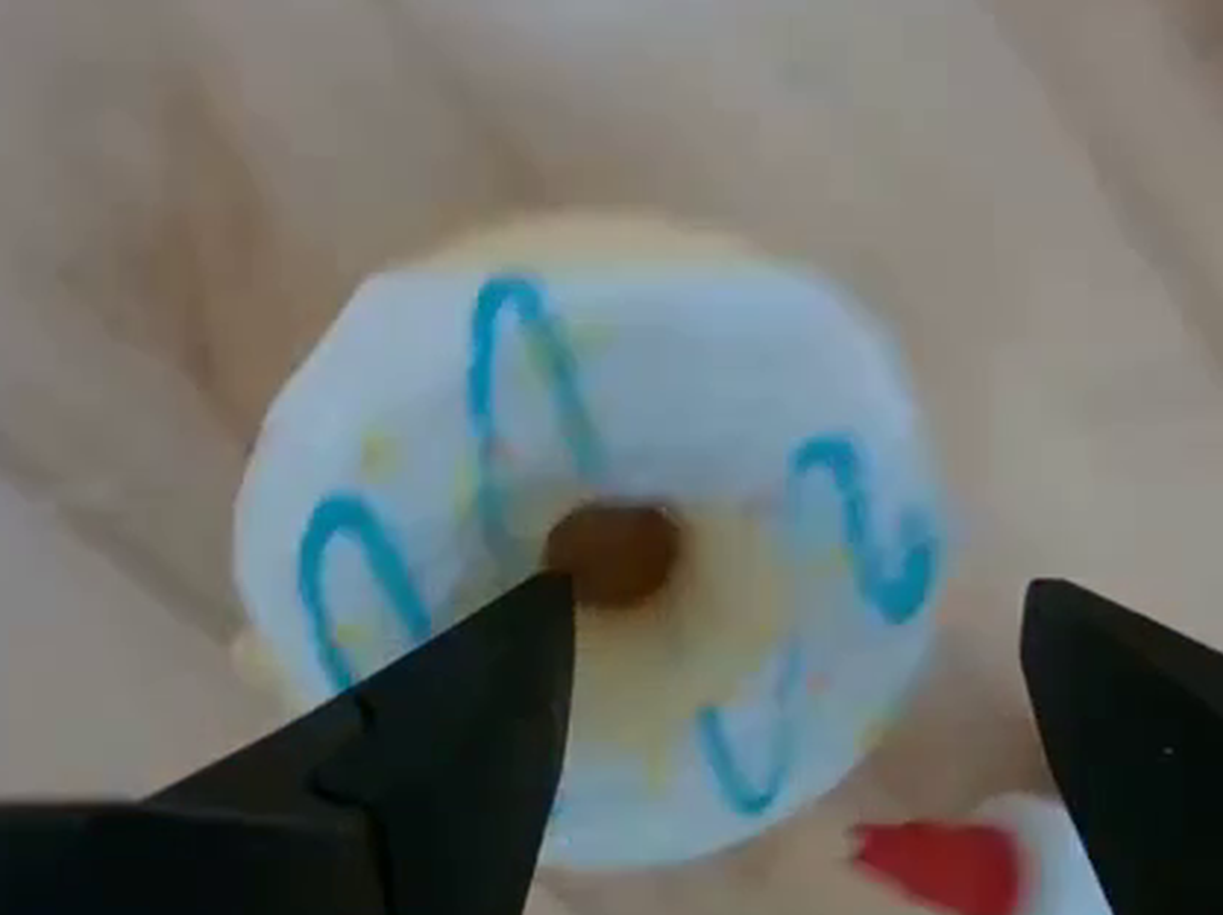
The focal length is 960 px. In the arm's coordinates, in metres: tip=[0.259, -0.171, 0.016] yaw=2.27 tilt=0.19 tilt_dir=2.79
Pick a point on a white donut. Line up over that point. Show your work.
White donut: pixel (596, 640)
Where the gripper would land: (751, 522)
Offset right in the picture: about -0.024 m
Offset up in the picture: about -0.007 m
Picture right, in the arm's axes = (cos(yaw), sin(yaw)) = (cos(2.27), sin(2.27)) = (-0.644, 0.765)
Picture up, in the arm's axes = (-sin(yaw), cos(yaw)) = (-0.765, -0.644)
Move = offset right * picture right + offset up * picture up = -0.024 * (-0.644, 0.765) + (-0.007) * (-0.765, -0.644) = (0.021, -0.014) m
New position = tip + move = (0.259, -0.171) + (0.021, -0.014) = (0.280, -0.185) m
Length of the move = sqrt(0.021^2 + (-0.014)^2) = 0.025 m
Lined up to begin with (within 0.02 m)? 0.025 >= 0.02, so no
